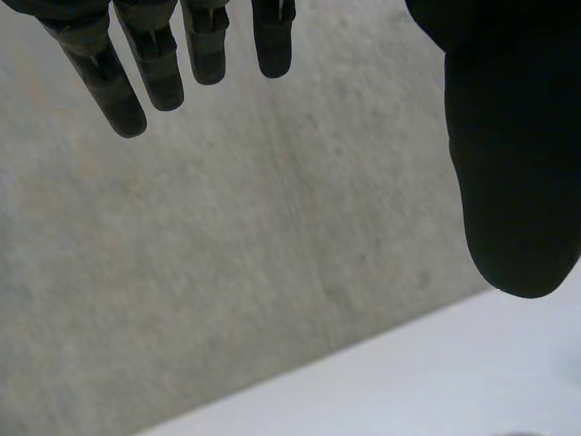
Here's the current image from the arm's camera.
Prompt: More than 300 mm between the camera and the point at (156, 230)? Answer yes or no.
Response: yes

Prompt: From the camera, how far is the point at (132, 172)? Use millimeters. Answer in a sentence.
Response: By my estimate, the point at (132, 172) is 656 mm from the camera.

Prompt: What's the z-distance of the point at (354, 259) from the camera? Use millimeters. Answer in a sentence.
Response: Along the camera's viewing axis, the point at (354, 259) is 750 mm out.

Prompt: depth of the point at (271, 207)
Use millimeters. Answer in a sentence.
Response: The point at (271, 207) appears at a camera distance of 712 mm.

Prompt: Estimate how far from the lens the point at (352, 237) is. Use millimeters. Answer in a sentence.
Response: The distance from the camera to the point at (352, 237) is 748 mm.

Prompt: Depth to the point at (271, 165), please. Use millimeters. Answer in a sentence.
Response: The camera is separated from the point at (271, 165) by 712 mm.

